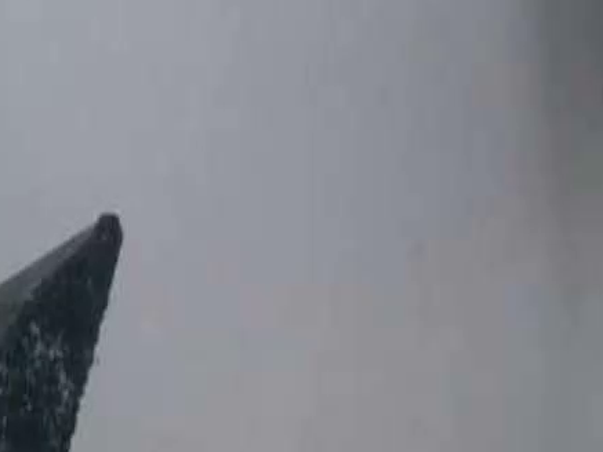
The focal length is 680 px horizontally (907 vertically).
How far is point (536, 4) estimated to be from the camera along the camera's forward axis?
1.486 ft

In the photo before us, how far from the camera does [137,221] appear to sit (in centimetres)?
51.3

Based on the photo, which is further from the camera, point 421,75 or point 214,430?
point 214,430

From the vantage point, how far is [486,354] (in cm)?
53.2

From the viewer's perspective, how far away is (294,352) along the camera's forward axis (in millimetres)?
539

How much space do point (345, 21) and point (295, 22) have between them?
0.114ft

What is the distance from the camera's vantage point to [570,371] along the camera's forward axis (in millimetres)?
530

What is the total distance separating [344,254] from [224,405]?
13.8 centimetres

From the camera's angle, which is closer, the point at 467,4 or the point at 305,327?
the point at 467,4

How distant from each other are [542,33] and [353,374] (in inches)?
9.60

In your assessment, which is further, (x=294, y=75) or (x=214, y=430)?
(x=214, y=430)

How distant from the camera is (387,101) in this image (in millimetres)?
477

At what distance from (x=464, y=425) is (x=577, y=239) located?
145 mm

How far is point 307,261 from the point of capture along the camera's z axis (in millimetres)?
517

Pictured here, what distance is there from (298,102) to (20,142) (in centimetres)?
20.6

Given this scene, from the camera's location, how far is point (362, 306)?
52.8 centimetres

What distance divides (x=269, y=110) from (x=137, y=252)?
0.13 metres

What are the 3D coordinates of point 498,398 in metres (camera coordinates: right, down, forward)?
(0.160, 0.104, 0.541)

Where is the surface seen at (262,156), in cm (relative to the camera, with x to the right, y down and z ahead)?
(-2.7, -3.9, 49.3)

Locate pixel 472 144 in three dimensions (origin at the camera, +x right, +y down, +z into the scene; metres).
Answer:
(0.126, -0.045, 0.484)

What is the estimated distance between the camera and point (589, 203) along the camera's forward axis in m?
0.49
